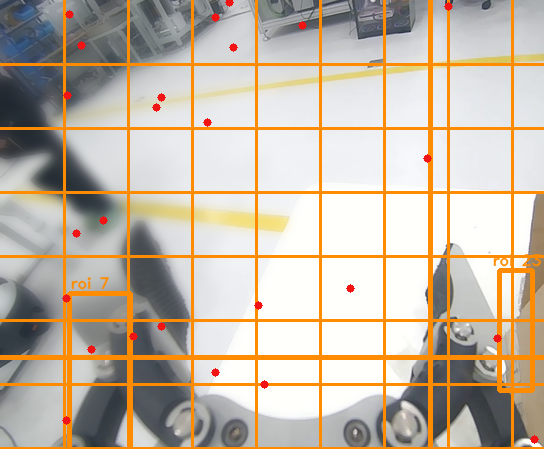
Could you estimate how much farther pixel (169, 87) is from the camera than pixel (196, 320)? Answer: ~2.0 m
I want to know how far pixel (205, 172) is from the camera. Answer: ~2.0 m
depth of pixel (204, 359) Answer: ~1.2 m
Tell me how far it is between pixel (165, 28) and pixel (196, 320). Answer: ~4.5 m
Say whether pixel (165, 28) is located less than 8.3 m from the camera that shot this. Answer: Yes
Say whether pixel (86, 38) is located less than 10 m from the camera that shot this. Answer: Yes
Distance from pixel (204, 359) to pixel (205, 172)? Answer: ~1.2 m
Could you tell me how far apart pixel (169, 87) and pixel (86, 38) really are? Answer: ~2.2 m
